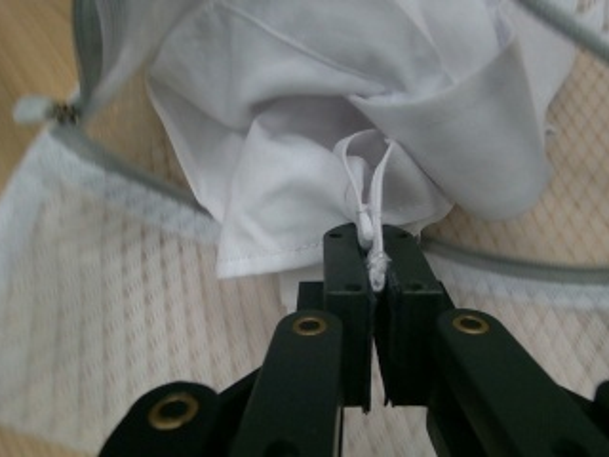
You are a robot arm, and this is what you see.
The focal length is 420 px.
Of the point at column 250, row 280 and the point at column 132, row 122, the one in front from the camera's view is the point at column 250, row 280.
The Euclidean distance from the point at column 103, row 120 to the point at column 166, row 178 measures 44 millimeters.
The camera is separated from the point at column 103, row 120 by 182 millimeters.
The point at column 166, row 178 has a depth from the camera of 166 millimeters.
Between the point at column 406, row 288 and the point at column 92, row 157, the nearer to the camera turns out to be the point at column 406, row 288.
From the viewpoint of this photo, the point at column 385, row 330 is 81 millimeters away.
